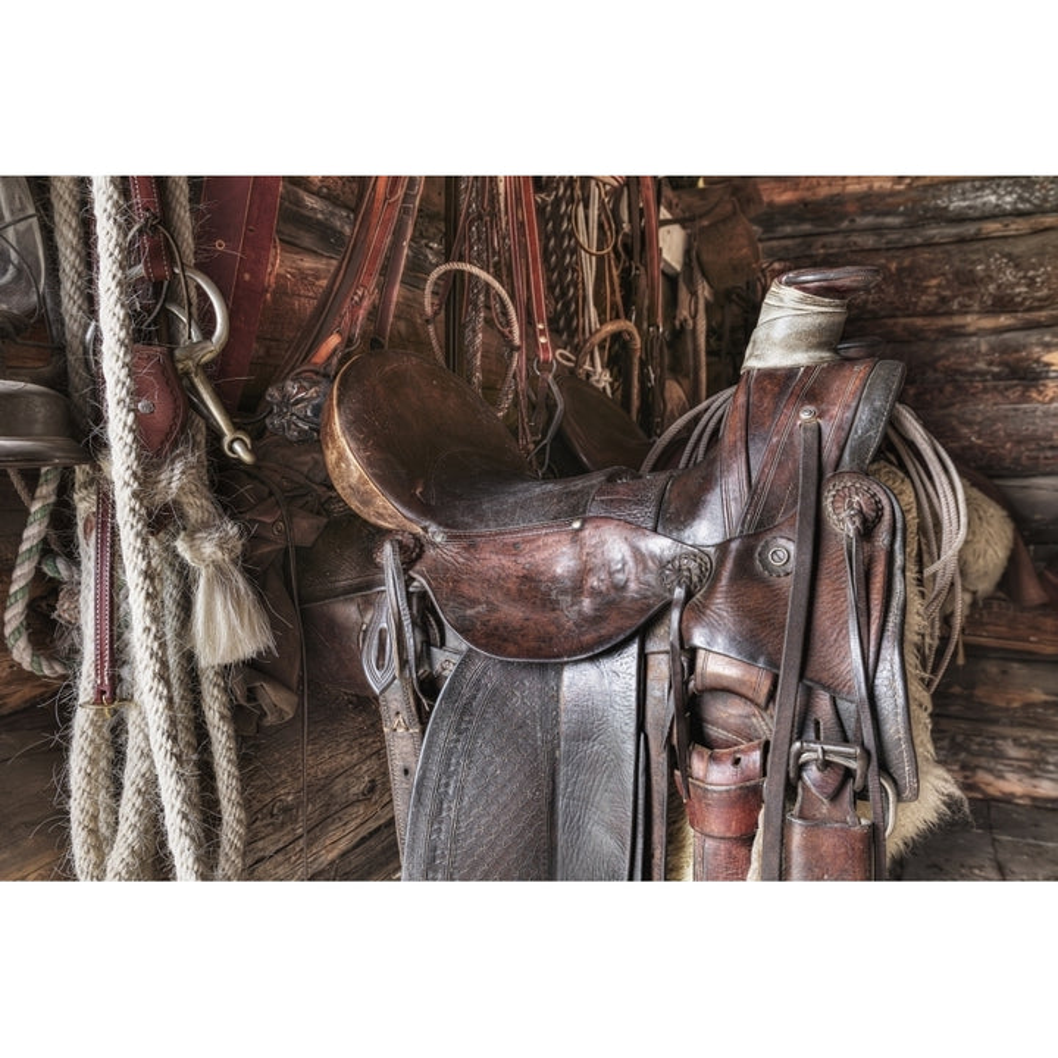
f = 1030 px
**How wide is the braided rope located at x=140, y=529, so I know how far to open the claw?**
Approx. 0.022m.

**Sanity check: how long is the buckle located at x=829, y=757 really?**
Approx. 0.068m.

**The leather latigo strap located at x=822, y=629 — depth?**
Approx. 0.946m.

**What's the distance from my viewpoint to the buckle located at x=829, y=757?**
Approx. 0.925m.

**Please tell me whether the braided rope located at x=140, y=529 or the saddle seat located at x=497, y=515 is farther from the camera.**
The saddle seat.

